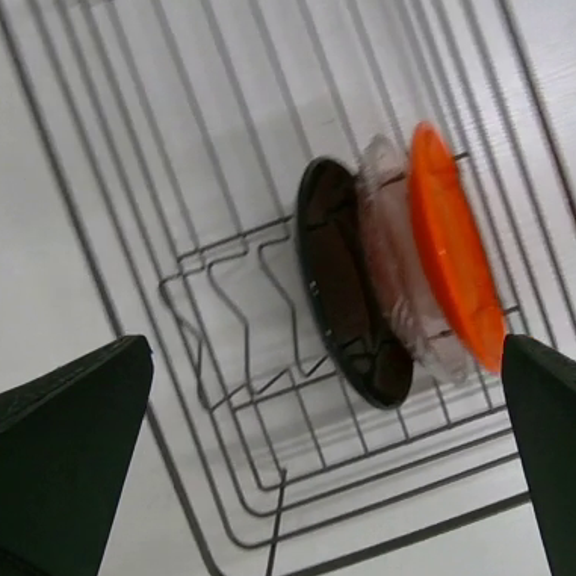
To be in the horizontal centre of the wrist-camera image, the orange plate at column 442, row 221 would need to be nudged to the left.
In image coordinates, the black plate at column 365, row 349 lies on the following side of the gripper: right.
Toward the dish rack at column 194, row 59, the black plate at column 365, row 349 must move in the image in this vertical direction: up.
